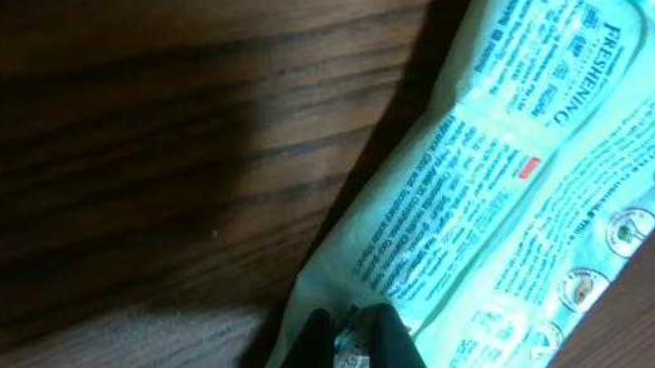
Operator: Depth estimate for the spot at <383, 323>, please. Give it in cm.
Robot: 8.0 centimeters
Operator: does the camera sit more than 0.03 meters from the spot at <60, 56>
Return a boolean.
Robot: true
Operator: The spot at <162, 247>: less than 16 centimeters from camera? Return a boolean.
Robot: true
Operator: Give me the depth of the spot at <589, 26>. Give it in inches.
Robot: 2.9 inches
